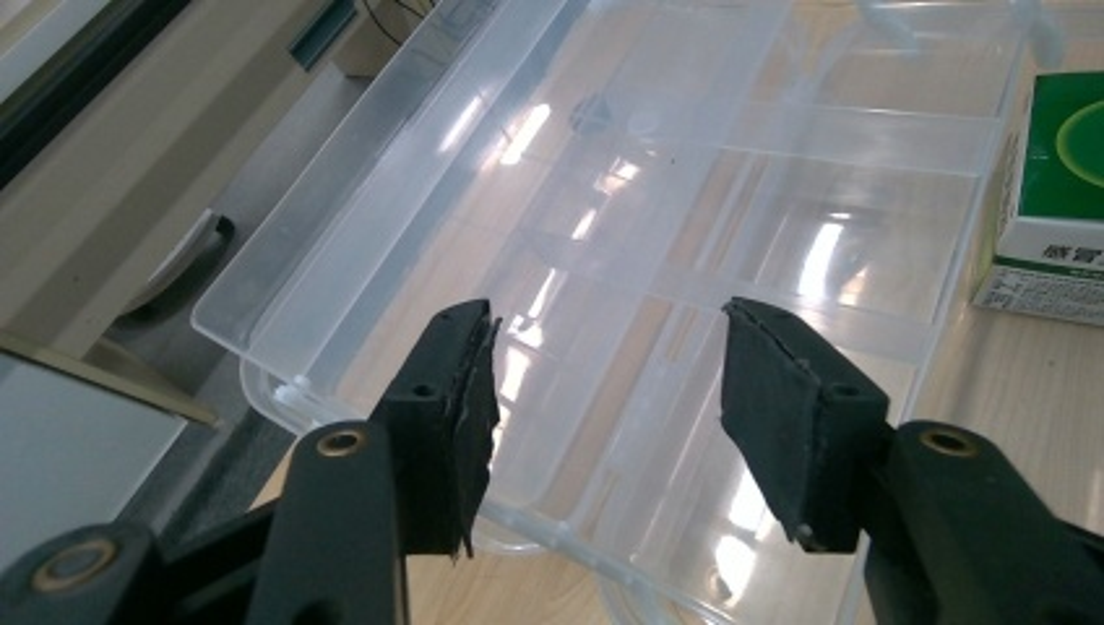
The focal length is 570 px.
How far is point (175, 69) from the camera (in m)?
1.091
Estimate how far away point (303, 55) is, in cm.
128.4
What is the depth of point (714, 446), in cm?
31.0
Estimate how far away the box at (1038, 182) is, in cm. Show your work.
Real span ≈ 11.0 cm
Edge pixels: (1038, 79), (1038, 313)
Span in pixels = 313 − 79 = 234 px
Depth = focal length × real span ÷ span in pixels = 570 × 11.0 ÷ 234 = 26.8 cm
